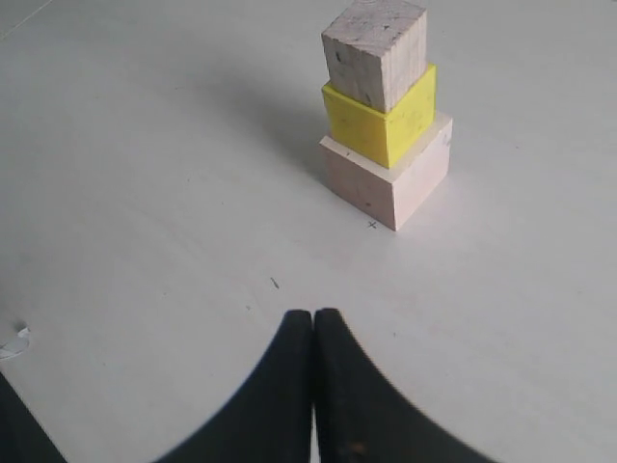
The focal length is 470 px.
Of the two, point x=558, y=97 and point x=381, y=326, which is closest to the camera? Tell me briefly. Closer: point x=381, y=326
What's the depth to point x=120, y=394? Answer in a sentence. I'd say 413 millimeters.
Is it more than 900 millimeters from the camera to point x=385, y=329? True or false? False
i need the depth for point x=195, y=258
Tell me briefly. Around 472 millimeters.
